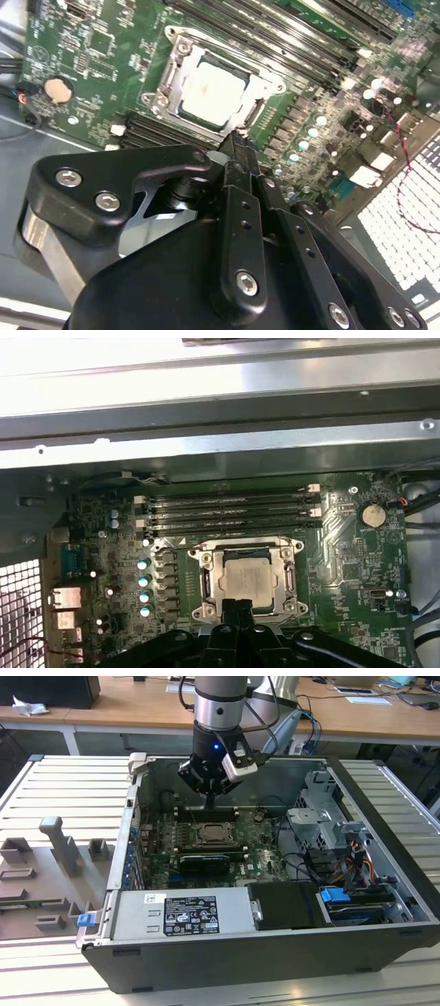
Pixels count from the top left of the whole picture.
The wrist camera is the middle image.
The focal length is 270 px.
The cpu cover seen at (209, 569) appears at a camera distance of 0.241 m.
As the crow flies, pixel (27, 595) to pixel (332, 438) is 0.225 m.
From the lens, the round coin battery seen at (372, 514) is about 0.235 m away.
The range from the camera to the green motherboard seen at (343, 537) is 0.241 m.
